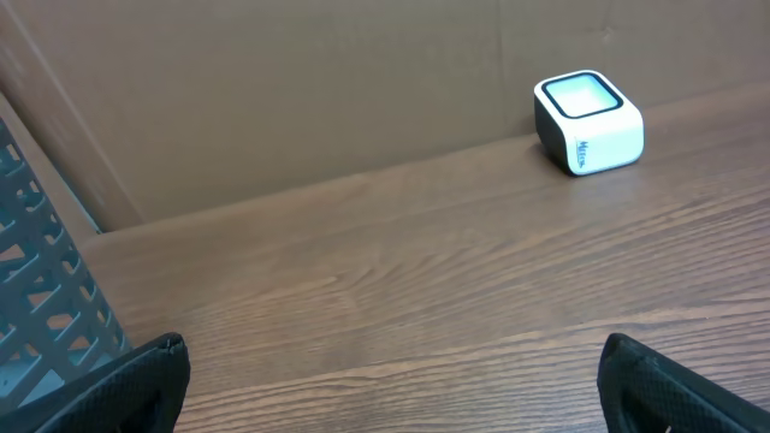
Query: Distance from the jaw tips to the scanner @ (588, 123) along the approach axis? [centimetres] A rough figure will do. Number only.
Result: 37
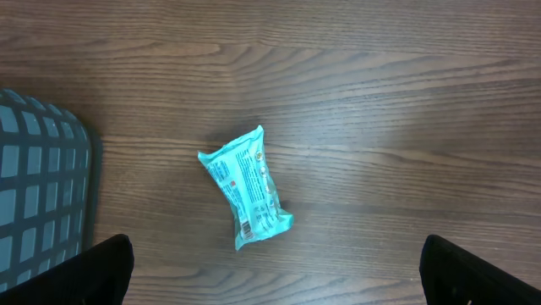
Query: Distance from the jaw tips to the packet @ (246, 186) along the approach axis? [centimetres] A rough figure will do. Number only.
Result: 19
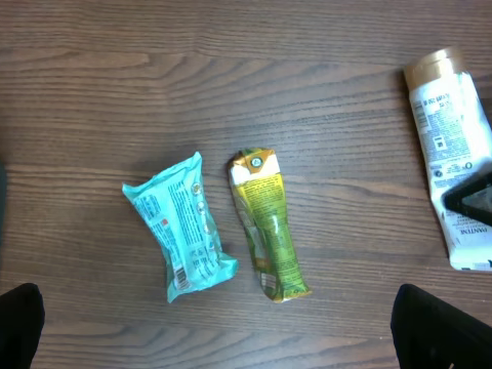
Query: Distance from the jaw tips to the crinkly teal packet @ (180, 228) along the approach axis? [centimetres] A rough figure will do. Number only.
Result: 19
